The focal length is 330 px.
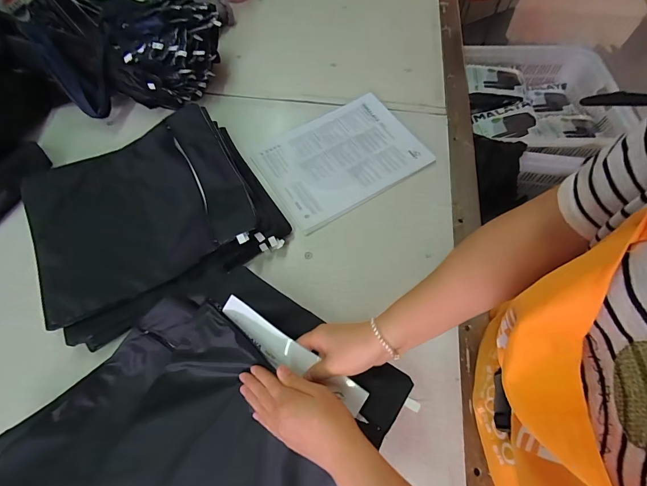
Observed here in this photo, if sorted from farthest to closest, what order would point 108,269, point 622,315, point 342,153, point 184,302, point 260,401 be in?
point 342,153
point 108,269
point 184,302
point 260,401
point 622,315

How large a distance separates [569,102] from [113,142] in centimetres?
183.8

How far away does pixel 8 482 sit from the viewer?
38.1cm

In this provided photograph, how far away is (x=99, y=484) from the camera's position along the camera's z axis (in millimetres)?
380

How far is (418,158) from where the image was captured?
625mm

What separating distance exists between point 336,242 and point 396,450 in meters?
0.31

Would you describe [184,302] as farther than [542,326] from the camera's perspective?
Yes

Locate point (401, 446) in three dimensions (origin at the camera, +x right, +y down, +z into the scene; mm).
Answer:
(100, 261, 426)

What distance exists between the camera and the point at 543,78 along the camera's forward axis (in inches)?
61.15

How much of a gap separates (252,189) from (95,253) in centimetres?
26.3

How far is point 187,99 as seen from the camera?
0.66 meters

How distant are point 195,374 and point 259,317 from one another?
0.355 ft

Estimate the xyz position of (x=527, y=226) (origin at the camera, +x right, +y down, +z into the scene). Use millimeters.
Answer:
(197, -16, 319)

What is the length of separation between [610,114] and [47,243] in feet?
6.30

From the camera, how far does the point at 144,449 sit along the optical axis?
0.39 m

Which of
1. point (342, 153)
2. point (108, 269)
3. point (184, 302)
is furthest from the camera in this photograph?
point (342, 153)

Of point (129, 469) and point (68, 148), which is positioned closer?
point (129, 469)

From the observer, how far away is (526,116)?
1327 millimetres

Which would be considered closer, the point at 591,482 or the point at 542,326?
the point at 591,482

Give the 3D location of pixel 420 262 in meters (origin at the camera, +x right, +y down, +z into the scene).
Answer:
(0.157, 0.031, 0.538)

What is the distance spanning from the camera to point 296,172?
61.0cm

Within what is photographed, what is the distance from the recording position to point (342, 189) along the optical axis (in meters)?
0.60

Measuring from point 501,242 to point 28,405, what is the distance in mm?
639
